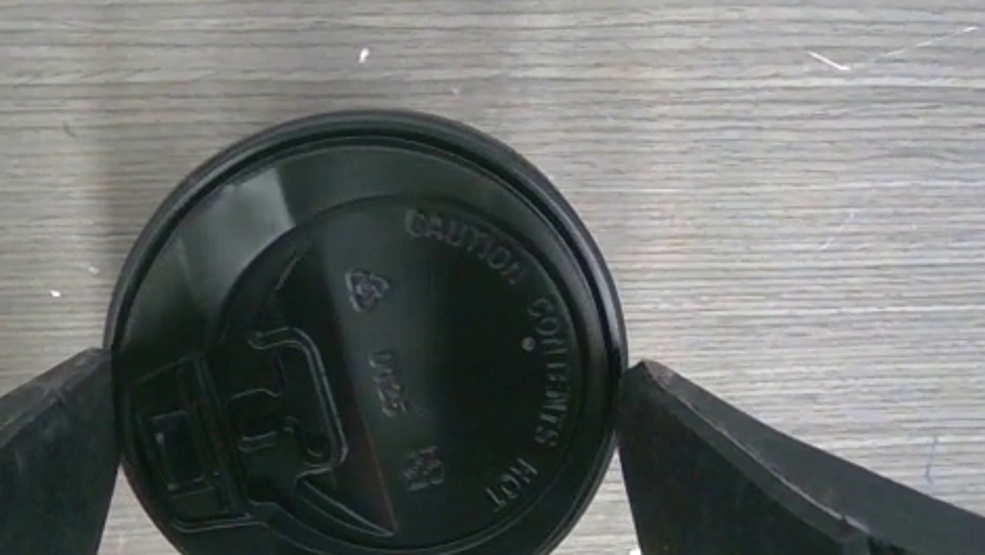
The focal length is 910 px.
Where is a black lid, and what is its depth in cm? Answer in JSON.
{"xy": [368, 335], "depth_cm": 14.5}
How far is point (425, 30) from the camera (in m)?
0.243
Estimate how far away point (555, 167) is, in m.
0.251
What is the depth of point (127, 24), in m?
0.236
